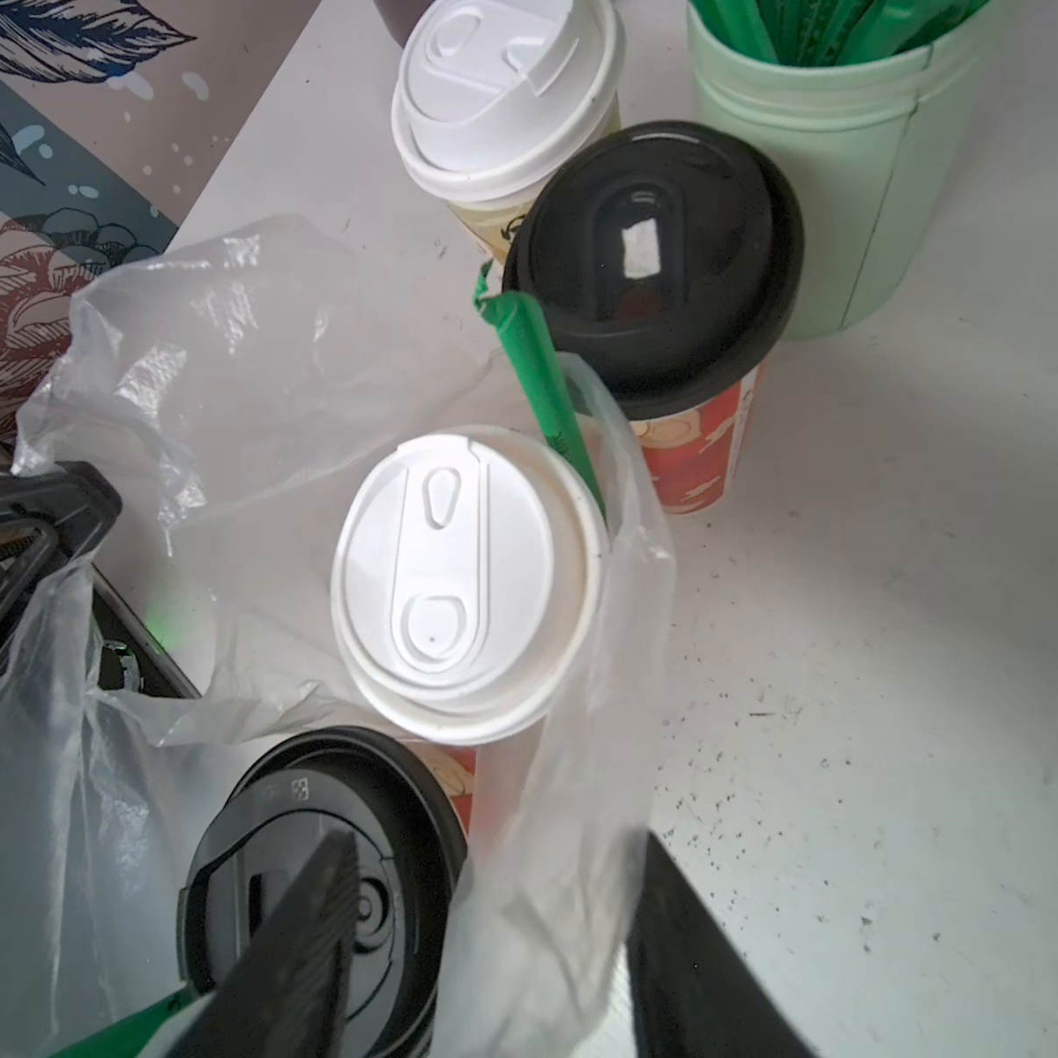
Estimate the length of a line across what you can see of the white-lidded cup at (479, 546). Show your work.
Physical size ≈ 8.5 cm
Endpoints: (402, 727), (527, 436)
Size in pixels = √((527 − 402)² + (727 − 436)²) = 317 px
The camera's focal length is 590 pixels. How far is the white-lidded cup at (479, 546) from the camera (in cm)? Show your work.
Distance from the camera = focal length × physical size / size in pixels = 590 × 8.5 / 317 = 15.8 cm
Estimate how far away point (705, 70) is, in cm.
21.9
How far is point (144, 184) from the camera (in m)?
0.585
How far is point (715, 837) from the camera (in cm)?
28.6
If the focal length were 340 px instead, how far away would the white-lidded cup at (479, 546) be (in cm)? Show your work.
Distance from the camera = focal length × physical size / size in pixels = 340 × 8.5 / 317 = 9.1 cm
